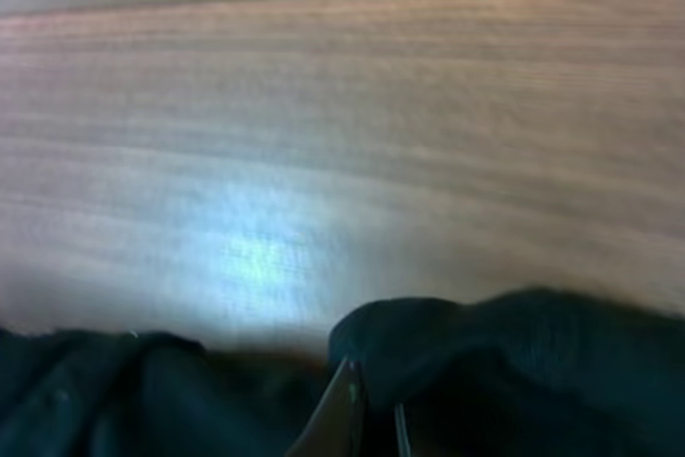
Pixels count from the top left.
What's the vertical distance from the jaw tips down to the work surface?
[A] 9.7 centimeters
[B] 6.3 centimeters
[A]
